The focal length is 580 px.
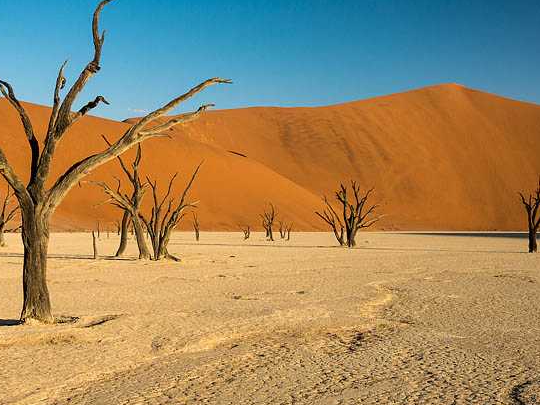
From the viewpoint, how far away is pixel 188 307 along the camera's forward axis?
756 cm

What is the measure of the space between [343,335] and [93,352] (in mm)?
2281

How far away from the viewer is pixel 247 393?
378 centimetres

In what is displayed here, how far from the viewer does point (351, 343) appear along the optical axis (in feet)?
17.2

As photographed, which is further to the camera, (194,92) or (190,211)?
(190,211)

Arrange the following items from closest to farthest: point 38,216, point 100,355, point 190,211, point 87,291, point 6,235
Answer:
1. point 100,355
2. point 38,216
3. point 87,291
4. point 6,235
5. point 190,211

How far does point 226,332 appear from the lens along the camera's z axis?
5775mm

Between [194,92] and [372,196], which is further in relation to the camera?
[372,196]

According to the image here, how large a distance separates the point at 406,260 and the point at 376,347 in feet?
37.9

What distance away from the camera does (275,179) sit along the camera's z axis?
71436 millimetres

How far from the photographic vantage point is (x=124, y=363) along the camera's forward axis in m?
4.66

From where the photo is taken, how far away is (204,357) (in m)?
4.84

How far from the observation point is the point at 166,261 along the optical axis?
15.8 metres

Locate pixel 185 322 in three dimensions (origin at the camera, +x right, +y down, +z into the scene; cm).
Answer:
(-91, 130, 637)

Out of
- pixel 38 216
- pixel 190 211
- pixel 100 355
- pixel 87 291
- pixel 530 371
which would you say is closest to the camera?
pixel 530 371

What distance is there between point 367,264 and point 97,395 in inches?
455

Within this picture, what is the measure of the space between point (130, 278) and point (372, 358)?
777cm

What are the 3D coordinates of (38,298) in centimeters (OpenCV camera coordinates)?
(-247, 102, 637)

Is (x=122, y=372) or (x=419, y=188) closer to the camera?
(x=122, y=372)

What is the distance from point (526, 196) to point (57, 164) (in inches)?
2219

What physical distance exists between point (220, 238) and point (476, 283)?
95.6ft

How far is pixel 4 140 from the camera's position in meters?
65.8

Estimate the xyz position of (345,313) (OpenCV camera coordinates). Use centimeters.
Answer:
(89, 131, 686)
